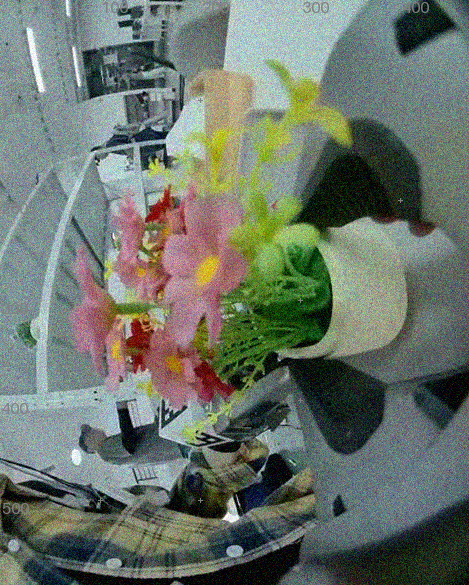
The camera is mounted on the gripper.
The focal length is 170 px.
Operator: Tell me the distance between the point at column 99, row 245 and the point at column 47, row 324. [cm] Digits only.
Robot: 98.6
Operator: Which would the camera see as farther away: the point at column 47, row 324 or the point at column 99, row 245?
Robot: point at column 99, row 245
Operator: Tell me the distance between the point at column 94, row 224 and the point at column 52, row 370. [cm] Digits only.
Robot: 116.3
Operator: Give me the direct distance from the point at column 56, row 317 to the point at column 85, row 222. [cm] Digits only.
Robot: 76.8
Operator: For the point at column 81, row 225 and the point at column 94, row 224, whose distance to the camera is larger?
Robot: point at column 94, row 224
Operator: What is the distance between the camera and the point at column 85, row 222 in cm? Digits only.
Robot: 88.1
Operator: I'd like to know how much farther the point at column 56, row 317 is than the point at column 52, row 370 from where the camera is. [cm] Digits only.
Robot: 10.0
